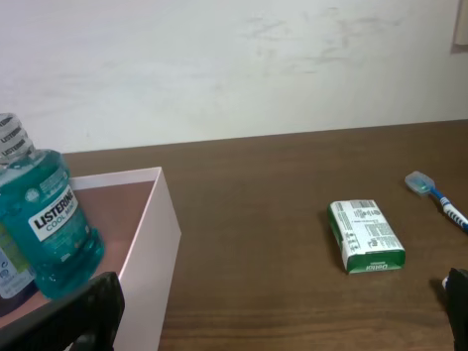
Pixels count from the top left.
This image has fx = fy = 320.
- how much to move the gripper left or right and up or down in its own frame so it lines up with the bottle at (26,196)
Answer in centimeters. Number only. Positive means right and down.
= -20.6, 5.7
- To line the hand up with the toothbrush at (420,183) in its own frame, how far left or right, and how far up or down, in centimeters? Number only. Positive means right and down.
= 18.7, 11.7
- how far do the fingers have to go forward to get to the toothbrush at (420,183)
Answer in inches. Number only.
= 11.9
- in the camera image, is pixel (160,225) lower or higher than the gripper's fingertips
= higher
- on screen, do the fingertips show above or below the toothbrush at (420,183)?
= below
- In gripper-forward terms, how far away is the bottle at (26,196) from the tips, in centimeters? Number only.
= 15.6
